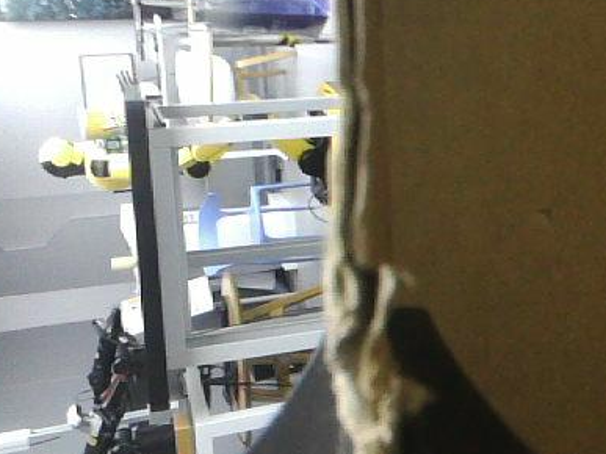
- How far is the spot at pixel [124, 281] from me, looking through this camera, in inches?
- 253.9 inches or so.
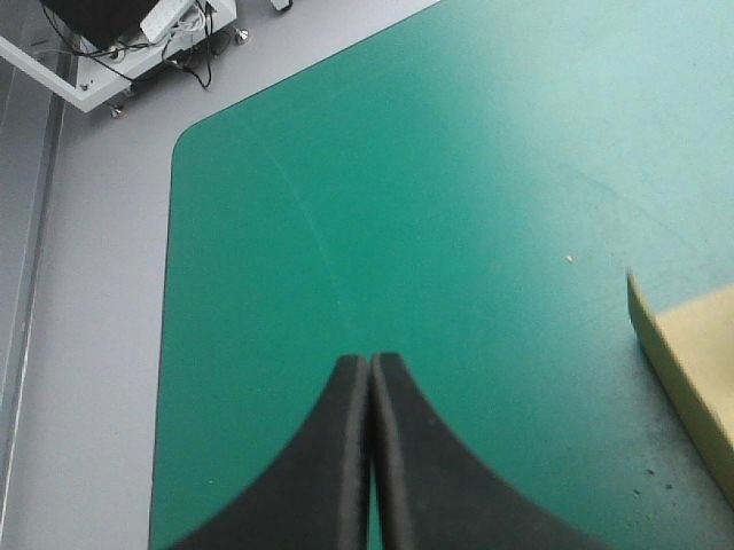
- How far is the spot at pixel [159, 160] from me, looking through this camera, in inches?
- 84.2 inches or so.
